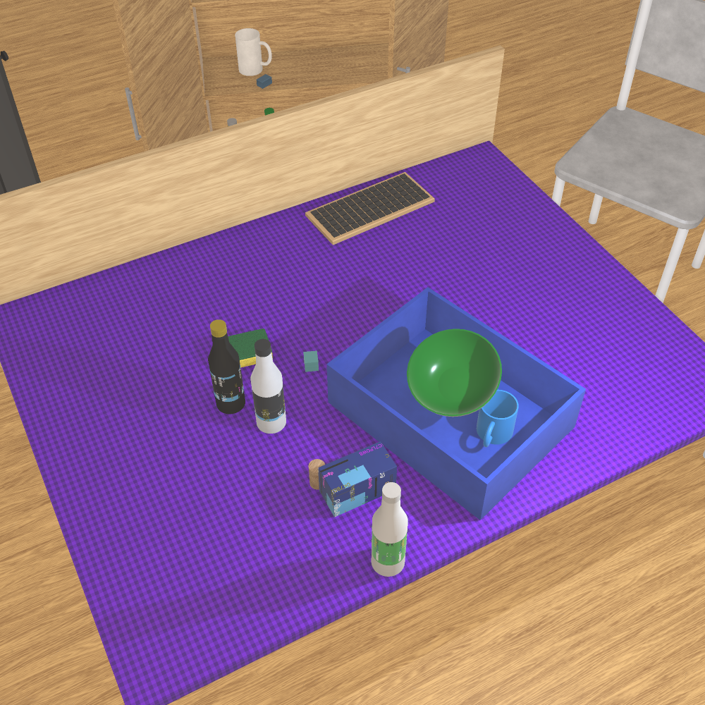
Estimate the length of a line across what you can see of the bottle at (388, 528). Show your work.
Real span ≈ 5.7 cm
Opposite edges: (372, 528), (407, 530)
Span in pixels = √((407 - 372)² + (530 - 528)²) = 35 px
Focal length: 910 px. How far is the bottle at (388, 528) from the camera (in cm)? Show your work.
Depth = focal length · real span / span in pixels = 910 · 5.7 / 35 = 148.2 cm
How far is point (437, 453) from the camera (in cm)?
166.2
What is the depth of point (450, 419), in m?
1.84
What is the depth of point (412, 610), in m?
2.23
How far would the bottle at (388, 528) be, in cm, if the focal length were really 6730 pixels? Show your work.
Depth = focal length · real span / span in pixels = 6730 · 5.7 / 35 = 1096.0 cm
